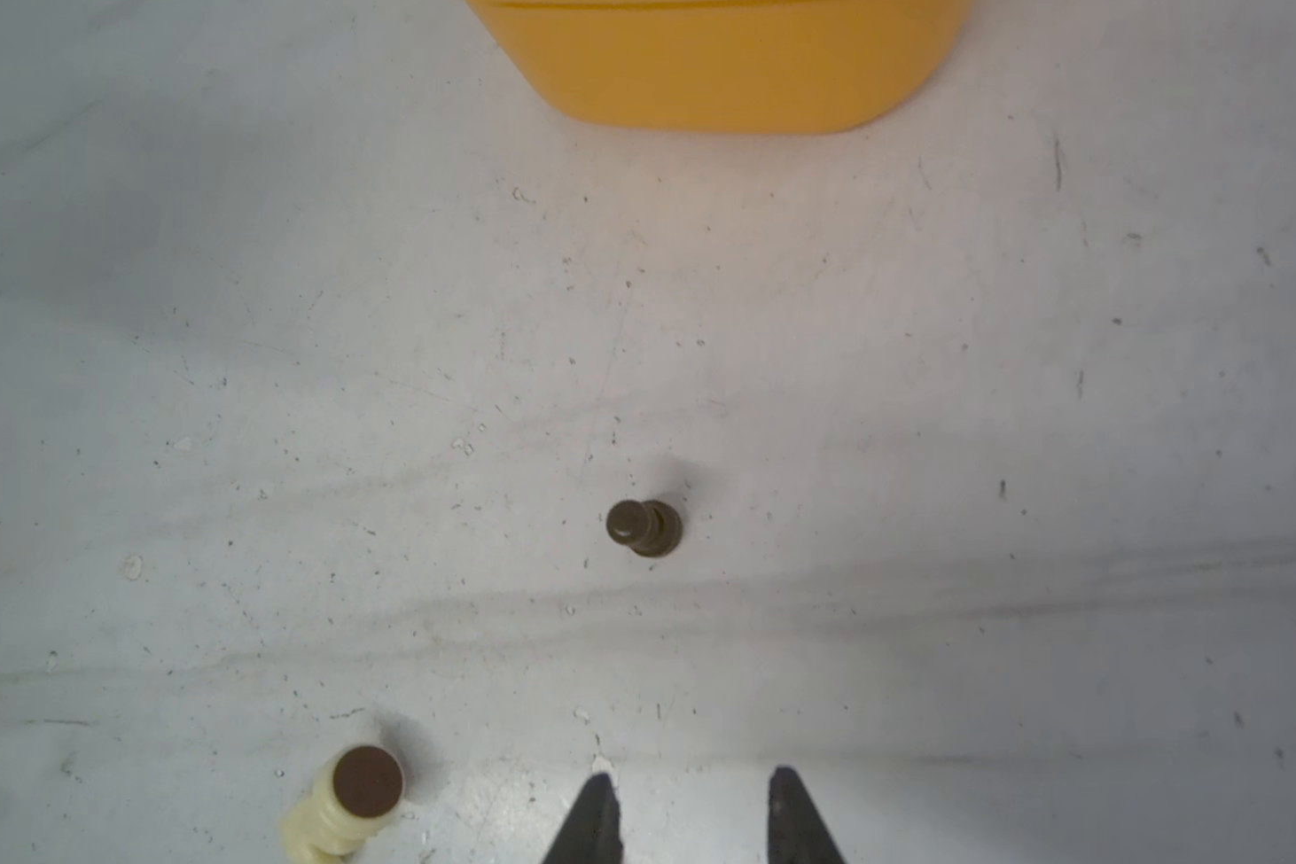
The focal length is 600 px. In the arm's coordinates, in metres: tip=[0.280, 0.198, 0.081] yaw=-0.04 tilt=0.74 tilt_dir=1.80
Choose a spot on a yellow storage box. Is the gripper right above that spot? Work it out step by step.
Yellow storage box: pixel (761, 36)
Where the gripper would land: (751, 734)
Gap right in the image ~ 0.014 m
Gap up in the image ~ 0.152 m
Image right, in the arm's axes = (cos(yaw), sin(yaw)) = (cos(-0.04), sin(-0.04)) = (0.999, -0.040)
Image up, in the arm's axes = (-sin(yaw), cos(yaw)) = (0.040, 0.999)
Move = gap right * image right + gap up * image up = 0.014 * (0.999, -0.040) + 0.152 * (0.040, 0.999) = (0.020, 0.151) m
Target = tip + move = (0.280, 0.198) + (0.020, 0.151) = (0.300, 0.349) m
Length of the move = sqrt(0.020**2 + 0.151**2) = 0.152 m
Lined up (within 0.02 m)? 0.152 >= 0.02, so no
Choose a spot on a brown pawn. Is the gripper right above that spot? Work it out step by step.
Brown pawn: pixel (644, 524)
Where the gripper would land: (751, 734)
Gap right in the image ~ -0.022 m
Gap up in the image ~ 0.049 m
Image right, in the arm's axes = (cos(yaw), sin(yaw)) = (cos(-0.04), sin(-0.04)) = (0.999, -0.040)
Image up, in the arm's axes = (-sin(yaw), cos(yaw)) = (0.040, 0.999)
Move = gap right * image right + gap up * image up = -0.022 * (0.999, -0.040) + 0.049 * (0.040, 0.999) = (-0.020, 0.050) m
Target = tip + move = (0.280, 0.198) + (-0.020, 0.050) = (0.260, 0.248) m
Length of the move = sqrt((-0.020)**2 + 0.050**2) = 0.054 m
Lined up (within 0.02 m)? 0.054 >= 0.02, so no
